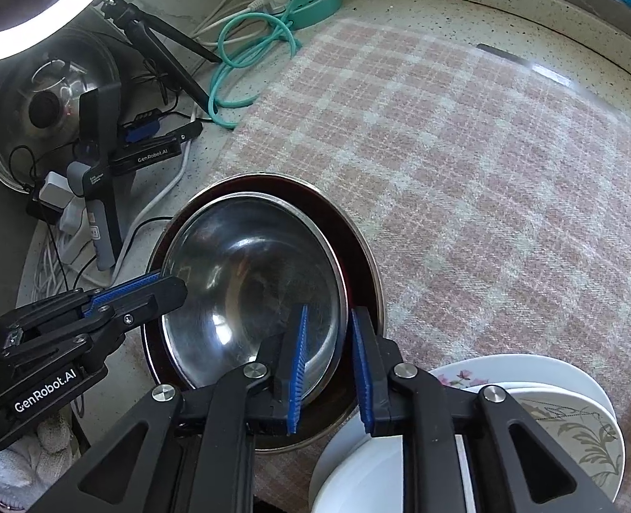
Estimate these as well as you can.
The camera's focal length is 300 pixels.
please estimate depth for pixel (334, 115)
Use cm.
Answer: Relative to the camera, pixel (334, 115) sits at a depth of 22.5cm.
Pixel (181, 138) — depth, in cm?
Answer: In this image, the depth of pixel (181, 138) is roughly 29.4cm.
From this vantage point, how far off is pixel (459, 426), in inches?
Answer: The z-distance from the camera to pixel (459, 426) is 2.5in.
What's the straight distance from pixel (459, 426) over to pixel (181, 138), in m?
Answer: From pixel (459, 426) to pixel (181, 138) it is 0.350m.
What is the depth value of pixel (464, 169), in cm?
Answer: Pixel (464, 169) sits 17.8cm from the camera.
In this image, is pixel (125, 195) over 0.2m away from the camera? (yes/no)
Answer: Yes
